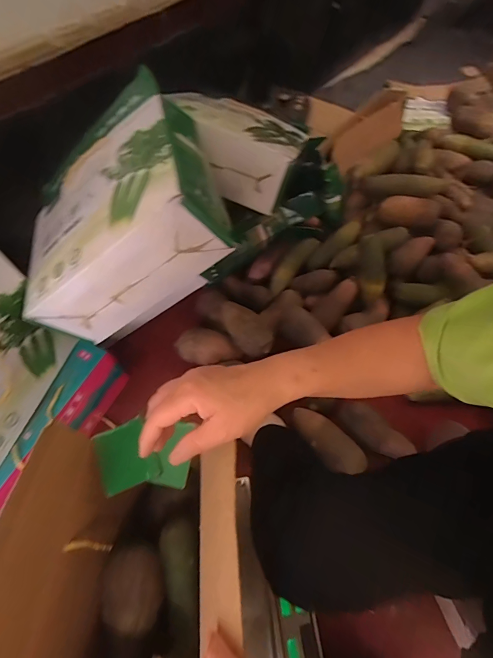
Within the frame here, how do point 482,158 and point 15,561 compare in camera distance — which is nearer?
point 15,561

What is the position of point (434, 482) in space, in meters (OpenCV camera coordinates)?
(0.222, 0.182, 0.410)

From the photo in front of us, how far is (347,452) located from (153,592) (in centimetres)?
38.7

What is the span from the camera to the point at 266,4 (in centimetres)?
97.0

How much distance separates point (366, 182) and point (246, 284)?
417mm

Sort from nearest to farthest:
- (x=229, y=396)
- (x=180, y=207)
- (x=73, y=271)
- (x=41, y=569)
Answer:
(x=229, y=396) < (x=41, y=569) < (x=180, y=207) < (x=73, y=271)

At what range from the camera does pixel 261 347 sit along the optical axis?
781 mm

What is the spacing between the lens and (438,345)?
1.031 ft

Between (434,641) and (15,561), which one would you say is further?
(434,641)

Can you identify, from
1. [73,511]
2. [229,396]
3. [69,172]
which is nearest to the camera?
[229,396]

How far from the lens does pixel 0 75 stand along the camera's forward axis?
0.69m

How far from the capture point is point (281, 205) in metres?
0.88

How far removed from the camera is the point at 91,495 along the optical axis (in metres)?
0.41

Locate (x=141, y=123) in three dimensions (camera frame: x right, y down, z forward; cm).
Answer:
(-17.3, -33.6, 56.8)

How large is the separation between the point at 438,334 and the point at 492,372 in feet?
0.20

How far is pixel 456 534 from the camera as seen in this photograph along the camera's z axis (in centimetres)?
37.6

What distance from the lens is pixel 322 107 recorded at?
1.15 m

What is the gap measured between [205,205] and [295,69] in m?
1.05

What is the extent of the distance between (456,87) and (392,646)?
154.5 cm

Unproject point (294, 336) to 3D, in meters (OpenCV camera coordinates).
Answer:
(0.111, 0.017, 0.796)

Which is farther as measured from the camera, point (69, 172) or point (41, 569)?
point (69, 172)

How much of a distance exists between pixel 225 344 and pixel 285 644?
53.2cm

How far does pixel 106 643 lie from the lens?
443 mm
